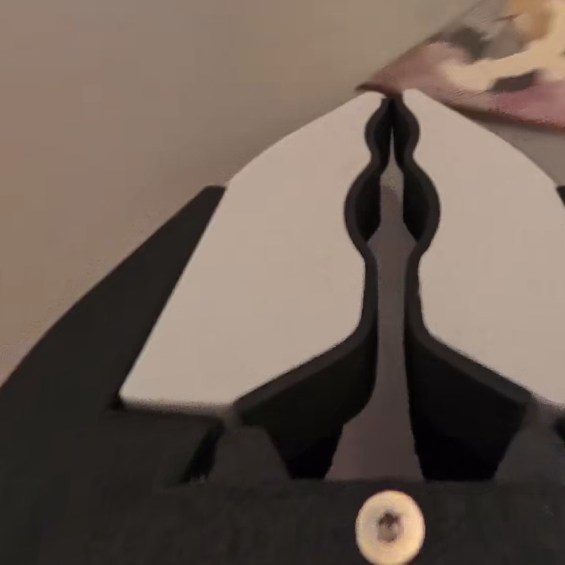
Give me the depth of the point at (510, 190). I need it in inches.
The camera is 3.4 in from the point at (510, 190).
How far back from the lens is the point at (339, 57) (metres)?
The point at (339, 57) sits about 0.174 m away.
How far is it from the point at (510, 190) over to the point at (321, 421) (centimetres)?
It's about 4.6 cm.
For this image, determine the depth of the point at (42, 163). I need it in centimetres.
Around 18.5 cm.
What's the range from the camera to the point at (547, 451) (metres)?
Around 0.060 m.
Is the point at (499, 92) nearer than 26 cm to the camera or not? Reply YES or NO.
YES
